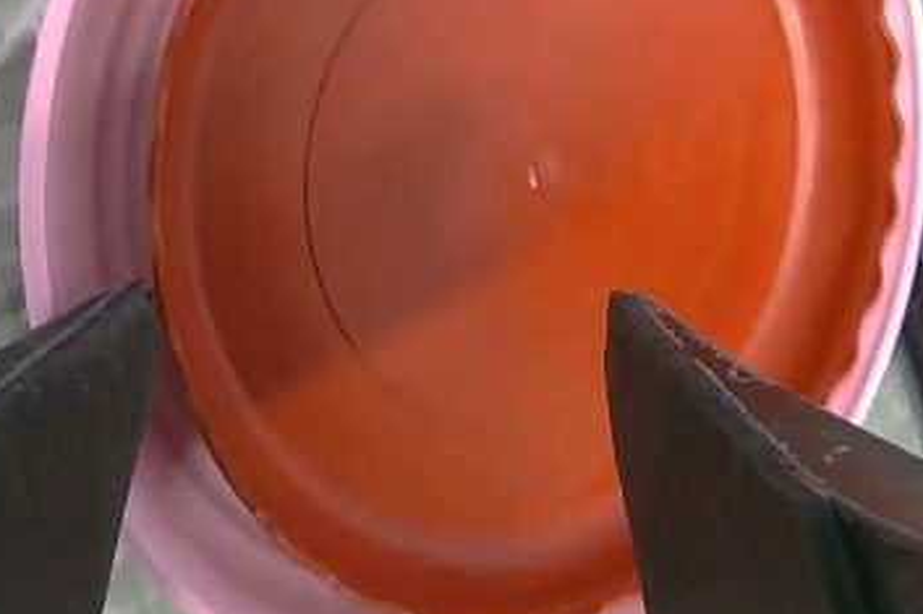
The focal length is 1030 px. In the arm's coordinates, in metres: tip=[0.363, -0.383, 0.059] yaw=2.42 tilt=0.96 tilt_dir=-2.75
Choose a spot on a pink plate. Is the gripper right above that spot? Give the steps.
Pink plate: pixel (98, 79)
Where the gripper would land: (278, 279)
Offset right in the picture ≈ -0.035 m
Offset up in the picture ≈ 0.033 m
Picture right, in the arm's axes = (cos(yaw), sin(yaw)) = (cos(2.42), sin(2.42)) = (-0.751, 0.661)
Picture up, in the arm's axes = (-sin(yaw), cos(yaw)) = (-0.661, -0.751)
Move = offset right × picture right + offset up × picture up = -0.035 × (-0.751, 0.661) + 0.033 × (-0.661, -0.751) = (0.004, -0.048) m
Target = tip + move = (0.363, -0.383) + (0.004, -0.048) = (0.367, -0.431) m
Length of the move = √(0.004² + (-0.048)²) = 0.048 m
Lined up (within 0.02 m)? 0.048 ≥ 0.02, so no
